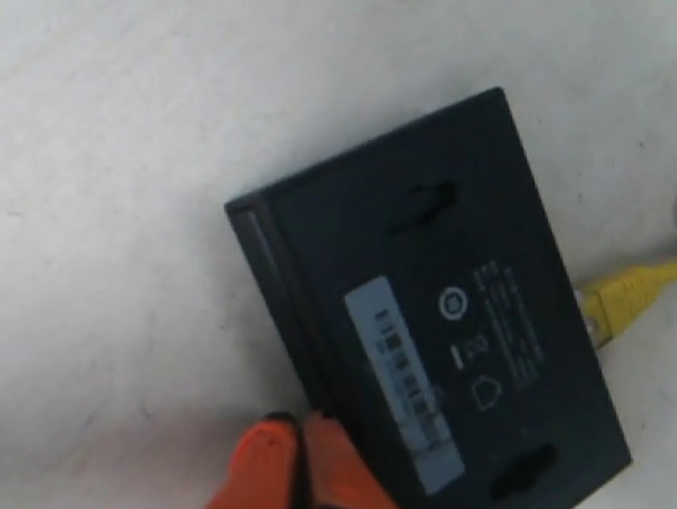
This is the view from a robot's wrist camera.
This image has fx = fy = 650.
- tool tip to the black network box at (457, 264): 45 mm
